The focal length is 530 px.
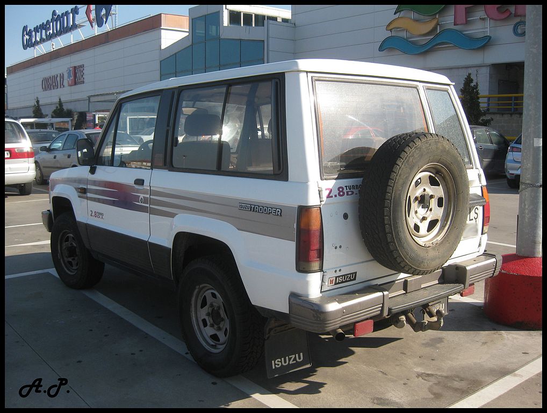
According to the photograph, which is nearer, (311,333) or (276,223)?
(276,223)

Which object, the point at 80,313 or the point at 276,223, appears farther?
the point at 80,313

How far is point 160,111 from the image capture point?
4.53 m

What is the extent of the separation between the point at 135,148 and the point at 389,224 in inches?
103

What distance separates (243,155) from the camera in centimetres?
374

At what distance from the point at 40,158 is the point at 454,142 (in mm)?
14190

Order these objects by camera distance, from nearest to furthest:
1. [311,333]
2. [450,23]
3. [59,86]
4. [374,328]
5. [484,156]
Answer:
1. [374,328]
2. [311,333]
3. [484,156]
4. [450,23]
5. [59,86]

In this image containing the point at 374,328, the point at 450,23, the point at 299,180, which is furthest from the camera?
the point at 450,23

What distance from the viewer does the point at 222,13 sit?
3456 centimetres

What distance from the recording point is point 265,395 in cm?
370

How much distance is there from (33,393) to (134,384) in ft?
2.30

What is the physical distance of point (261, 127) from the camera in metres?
3.63

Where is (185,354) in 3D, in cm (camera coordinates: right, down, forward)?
(-73, 122, 438)

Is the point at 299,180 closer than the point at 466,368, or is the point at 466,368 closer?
the point at 299,180

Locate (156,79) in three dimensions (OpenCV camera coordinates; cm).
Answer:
(-946, -1025, 4278)

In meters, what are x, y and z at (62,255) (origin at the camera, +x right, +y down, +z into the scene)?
(-2.45, 0.56, 6.13)

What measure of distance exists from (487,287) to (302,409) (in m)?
2.56

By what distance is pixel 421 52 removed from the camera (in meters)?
26.7

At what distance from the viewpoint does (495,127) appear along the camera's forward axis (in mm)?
23484

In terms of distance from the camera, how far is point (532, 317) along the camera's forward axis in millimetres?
4883

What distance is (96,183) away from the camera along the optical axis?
529 centimetres

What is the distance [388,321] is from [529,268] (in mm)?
1813

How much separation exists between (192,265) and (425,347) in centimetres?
214
